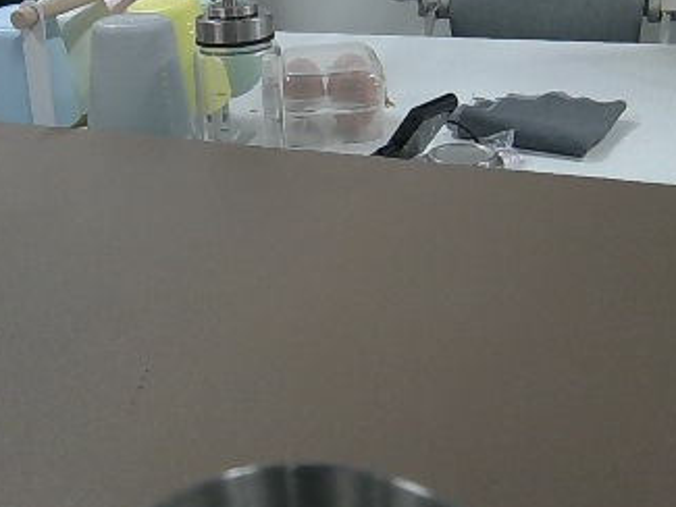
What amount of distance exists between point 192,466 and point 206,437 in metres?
0.016

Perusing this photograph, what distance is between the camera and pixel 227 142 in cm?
63.2

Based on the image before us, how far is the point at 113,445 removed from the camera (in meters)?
0.315

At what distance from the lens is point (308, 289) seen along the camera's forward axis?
410 mm

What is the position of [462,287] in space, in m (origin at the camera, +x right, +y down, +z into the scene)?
(0.050, 0.014, 0.406)

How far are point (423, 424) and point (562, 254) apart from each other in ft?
0.456

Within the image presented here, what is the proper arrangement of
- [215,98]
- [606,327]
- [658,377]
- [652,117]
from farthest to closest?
[652,117], [215,98], [606,327], [658,377]

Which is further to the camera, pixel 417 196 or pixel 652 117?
pixel 652 117

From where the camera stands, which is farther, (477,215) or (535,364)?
(477,215)

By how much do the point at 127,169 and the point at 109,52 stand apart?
132 mm

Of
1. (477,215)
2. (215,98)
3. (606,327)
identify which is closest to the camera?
(606,327)

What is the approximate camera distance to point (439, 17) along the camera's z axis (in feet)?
7.376

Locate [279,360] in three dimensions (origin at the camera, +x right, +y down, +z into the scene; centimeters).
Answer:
(-2.2, 3.9, 36.0)

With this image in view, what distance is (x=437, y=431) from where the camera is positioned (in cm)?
32.0

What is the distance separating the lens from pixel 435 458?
0.308 metres

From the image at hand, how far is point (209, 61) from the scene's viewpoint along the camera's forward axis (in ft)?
2.030

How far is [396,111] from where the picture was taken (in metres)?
0.961

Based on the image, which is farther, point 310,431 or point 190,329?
point 190,329

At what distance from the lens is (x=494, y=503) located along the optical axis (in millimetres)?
290

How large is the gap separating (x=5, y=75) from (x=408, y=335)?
17.02 inches

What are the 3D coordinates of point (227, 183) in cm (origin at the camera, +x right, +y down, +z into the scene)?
(-5.9, -3.8, 52.0)

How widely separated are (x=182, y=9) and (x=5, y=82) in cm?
14.0

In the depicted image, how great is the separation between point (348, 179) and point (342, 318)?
149mm
